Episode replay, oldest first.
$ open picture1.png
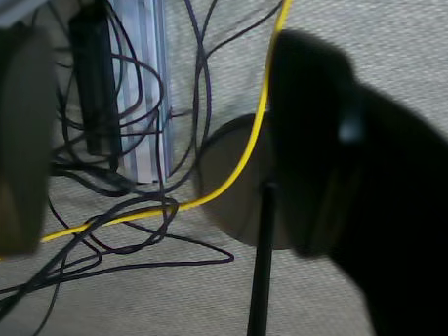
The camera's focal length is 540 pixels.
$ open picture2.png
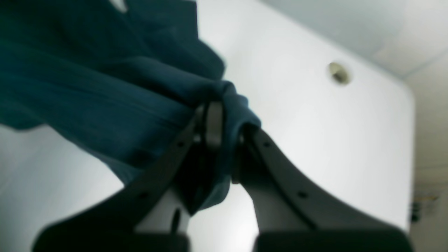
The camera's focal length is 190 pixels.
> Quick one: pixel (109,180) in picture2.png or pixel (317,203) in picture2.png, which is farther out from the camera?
pixel (109,180) in picture2.png
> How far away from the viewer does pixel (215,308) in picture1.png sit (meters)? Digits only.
0.984
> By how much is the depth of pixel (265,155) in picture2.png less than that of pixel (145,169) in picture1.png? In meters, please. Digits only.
0.721
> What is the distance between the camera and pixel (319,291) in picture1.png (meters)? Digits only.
0.934
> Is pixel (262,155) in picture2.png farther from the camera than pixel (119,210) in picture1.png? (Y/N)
N
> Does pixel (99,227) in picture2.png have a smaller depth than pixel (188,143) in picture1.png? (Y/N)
Y
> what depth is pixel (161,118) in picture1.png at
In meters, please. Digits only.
0.751
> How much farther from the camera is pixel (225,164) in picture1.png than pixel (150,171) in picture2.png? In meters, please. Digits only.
0.721
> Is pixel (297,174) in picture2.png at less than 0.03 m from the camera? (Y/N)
N
